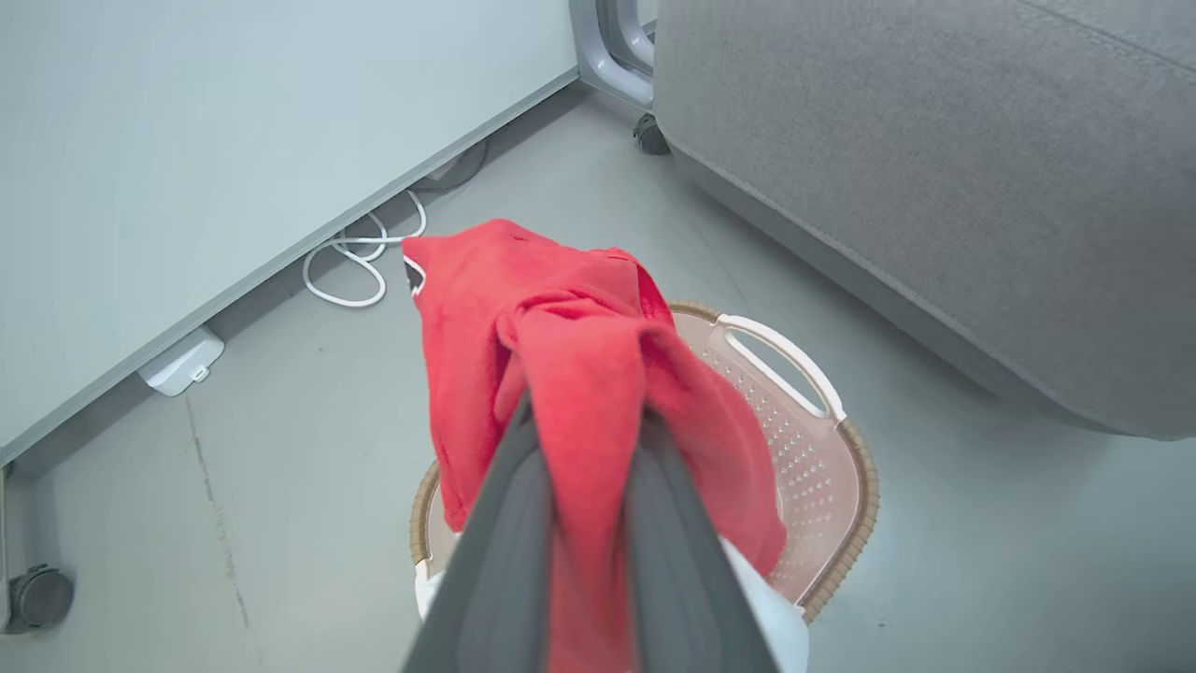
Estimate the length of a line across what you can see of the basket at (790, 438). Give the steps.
Actual span ≈ 17.6 cm
Endpoints: (748, 319), (841, 581)
Span in the image = √((841 − 748)² + (581 − 319)²) = 278 px
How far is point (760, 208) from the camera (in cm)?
49.0
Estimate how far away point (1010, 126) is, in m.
0.260
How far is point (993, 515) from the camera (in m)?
0.398
